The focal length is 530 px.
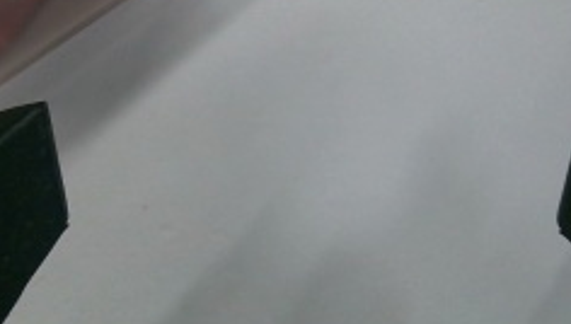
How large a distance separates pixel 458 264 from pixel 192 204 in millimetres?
72

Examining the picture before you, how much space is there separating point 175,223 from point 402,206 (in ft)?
0.203

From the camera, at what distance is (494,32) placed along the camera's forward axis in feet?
0.552

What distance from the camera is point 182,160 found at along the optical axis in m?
0.153

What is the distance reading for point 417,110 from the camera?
15.7 centimetres

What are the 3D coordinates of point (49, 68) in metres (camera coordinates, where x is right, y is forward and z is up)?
(-0.079, 0.172, 0.031)

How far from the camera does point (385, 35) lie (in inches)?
6.72

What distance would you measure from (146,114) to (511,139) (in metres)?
0.108

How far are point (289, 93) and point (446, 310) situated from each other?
0.076 metres

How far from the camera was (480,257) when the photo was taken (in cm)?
13.5

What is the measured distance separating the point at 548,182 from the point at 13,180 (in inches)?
5.12

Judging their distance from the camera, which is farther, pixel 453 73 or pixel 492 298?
pixel 453 73

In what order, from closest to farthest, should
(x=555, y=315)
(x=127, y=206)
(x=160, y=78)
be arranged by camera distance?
(x=555, y=315), (x=127, y=206), (x=160, y=78)

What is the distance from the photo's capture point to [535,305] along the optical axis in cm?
12.8

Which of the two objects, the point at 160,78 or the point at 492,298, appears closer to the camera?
the point at 492,298

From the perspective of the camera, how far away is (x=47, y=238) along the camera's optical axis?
0.255 ft

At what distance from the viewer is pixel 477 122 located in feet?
0.504

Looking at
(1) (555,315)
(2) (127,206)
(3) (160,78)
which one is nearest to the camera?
(1) (555,315)

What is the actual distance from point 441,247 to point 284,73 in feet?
0.232

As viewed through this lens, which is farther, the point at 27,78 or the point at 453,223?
the point at 27,78

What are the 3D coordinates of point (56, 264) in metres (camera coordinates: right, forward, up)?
(-0.062, 0.141, -0.028)

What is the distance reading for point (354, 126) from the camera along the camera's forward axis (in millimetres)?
155

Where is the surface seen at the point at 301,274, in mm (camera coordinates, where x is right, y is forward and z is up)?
(4, 135, -29)
